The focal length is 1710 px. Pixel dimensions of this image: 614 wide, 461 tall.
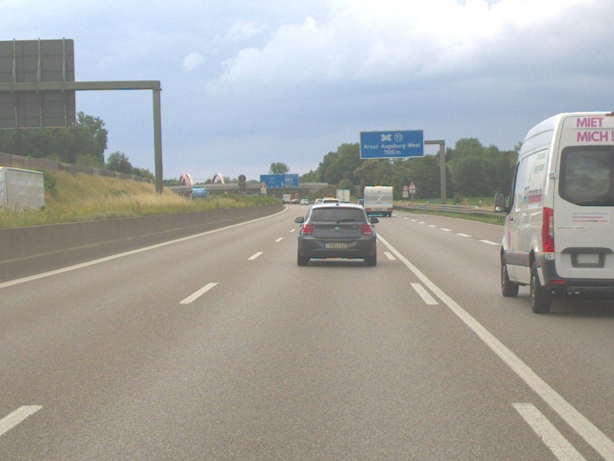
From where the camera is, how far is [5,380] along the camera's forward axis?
560 inches

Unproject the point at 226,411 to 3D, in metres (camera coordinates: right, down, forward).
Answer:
(-0.57, 1.28, 12.18)

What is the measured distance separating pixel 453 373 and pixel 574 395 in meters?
1.78

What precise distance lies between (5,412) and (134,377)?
7.93 feet

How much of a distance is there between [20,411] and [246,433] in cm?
209

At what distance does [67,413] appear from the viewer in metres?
12.1

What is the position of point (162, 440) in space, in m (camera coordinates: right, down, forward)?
(-0.91, 1.30, 10.73)

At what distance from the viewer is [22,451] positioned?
1019cm

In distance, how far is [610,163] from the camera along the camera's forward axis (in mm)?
20454

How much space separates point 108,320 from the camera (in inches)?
820

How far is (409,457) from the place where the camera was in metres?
10.0

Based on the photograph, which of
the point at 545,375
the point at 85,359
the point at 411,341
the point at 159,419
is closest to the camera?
the point at 159,419

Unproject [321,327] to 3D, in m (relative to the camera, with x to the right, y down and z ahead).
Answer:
(0.17, 1.12, 19.87)

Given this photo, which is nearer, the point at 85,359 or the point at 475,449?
the point at 475,449

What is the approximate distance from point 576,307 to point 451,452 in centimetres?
1117

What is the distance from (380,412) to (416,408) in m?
0.27

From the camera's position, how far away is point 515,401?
12716 mm

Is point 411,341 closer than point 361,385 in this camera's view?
No

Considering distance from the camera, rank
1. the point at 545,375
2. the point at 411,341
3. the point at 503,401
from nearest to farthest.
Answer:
1. the point at 503,401
2. the point at 545,375
3. the point at 411,341

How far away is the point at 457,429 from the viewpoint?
11200mm

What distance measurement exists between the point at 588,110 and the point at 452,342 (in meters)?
4.41

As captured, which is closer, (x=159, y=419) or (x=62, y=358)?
(x=159, y=419)

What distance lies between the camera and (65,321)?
68.0 ft
